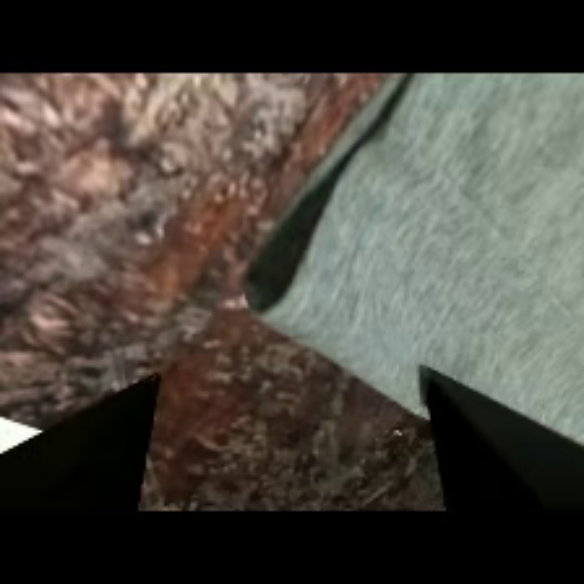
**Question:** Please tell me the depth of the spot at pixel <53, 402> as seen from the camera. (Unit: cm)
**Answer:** 13.0 centimeters.

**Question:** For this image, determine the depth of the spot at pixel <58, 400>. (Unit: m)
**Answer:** 0.130 meters.

